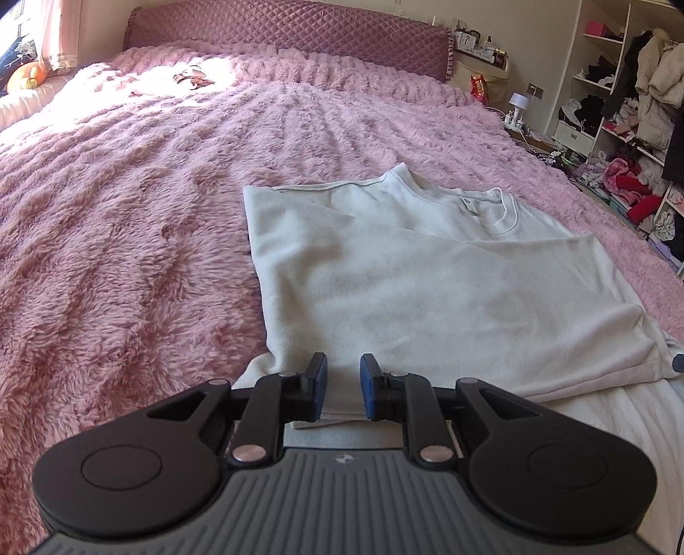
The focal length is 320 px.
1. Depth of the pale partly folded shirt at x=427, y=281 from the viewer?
about 0.227m
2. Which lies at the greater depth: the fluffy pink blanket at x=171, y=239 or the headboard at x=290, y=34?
the headboard
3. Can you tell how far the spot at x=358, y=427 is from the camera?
about 0.143m
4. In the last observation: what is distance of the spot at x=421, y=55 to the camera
about 1.489m
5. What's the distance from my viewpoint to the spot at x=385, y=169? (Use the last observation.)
about 0.428m
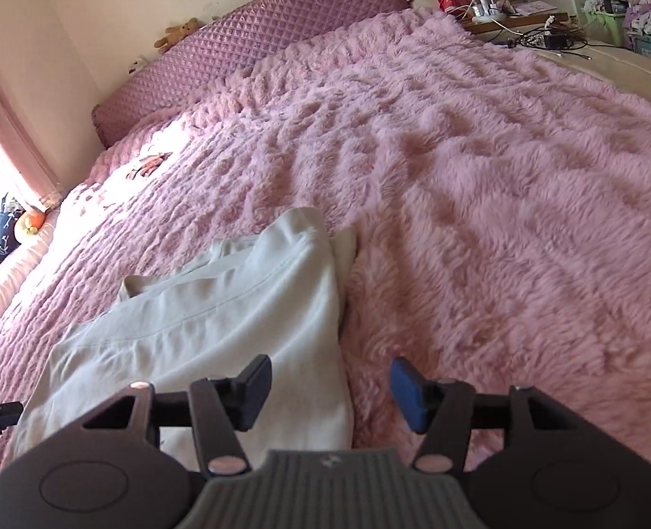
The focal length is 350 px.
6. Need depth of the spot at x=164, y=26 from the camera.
about 1.668m
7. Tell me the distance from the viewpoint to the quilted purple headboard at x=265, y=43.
about 1.542m
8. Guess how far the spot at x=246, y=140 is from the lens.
about 0.826m
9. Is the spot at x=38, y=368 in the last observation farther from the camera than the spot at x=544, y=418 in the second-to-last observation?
yes
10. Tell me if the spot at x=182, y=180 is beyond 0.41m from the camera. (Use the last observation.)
yes
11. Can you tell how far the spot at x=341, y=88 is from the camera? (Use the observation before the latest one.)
about 1.233m
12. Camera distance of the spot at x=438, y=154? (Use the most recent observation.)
about 0.350m
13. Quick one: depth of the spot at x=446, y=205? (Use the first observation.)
about 0.336m
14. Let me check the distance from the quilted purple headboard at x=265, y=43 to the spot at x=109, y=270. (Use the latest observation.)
about 1.498m
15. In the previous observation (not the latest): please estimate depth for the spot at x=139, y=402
about 0.126m
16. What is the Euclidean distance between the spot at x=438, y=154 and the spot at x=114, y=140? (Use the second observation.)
about 2.242m
